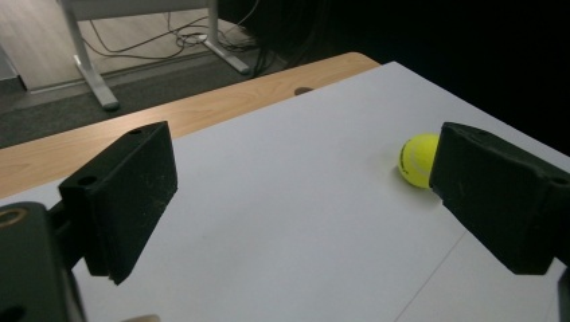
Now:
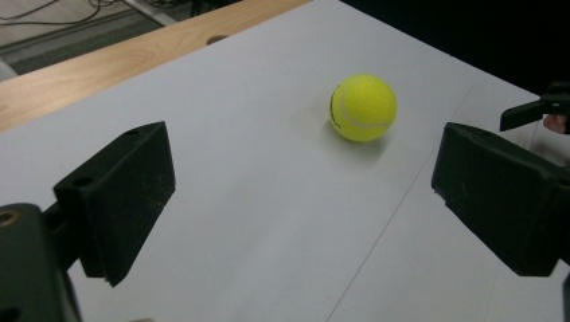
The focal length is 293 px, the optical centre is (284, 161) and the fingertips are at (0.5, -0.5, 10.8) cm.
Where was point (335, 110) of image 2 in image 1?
[405, 159]
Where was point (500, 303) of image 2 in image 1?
out of view
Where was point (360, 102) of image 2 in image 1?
[427, 155]
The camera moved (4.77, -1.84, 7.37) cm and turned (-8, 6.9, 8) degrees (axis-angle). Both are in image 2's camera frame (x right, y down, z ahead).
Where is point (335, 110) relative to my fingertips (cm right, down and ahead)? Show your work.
Same point in image 1: (405, 159)
Lens distortion: small
Without the rotation = (405, 159) rotated by (8, -6.9, -8) degrees = (363, 105)
Disparity in x = 363 - 335 = 28 px
Pixels from centre = 363 - 284 = 79 px
Depth = (focal length × move right - pixels from centre × move ahead) / disparity = (293 × 4.77 - 79 × 7.37) / 28 = (1397.61 - 582.23) / 28 = 815.38 / 28 = 29.1 cm
Right of the camera = (x - centre x) × depth / focal length = (335 - 284) × 29.1 / 293 = 5.1 cm
Down from the camera = (y - centre y) × depth / focal length = (110 - 161) × 29.1 / 293 = -5.1 cm
Offset = (right, down, depth) - fingertips = (5.1, -5.1, 29.1) - (0.5, -0.5, 10.8) = (4.6, -4.6, 18.3) cm
Between the fingers? no
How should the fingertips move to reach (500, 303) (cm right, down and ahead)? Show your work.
Same point in image 1: out of view, so can't triangulate
Depth by eye ≈ 22.5 cm
Right of the camera ≈ 16.8 cm
Down from the camera ≈ 11.1 cm
Offset = (right, down, depth) - fingertips = (16.8, 11.1, 22.5) - (0.5, -0.5, 10.8) = (16.3, 11.6, 11.7) cm
Between the fingers? no
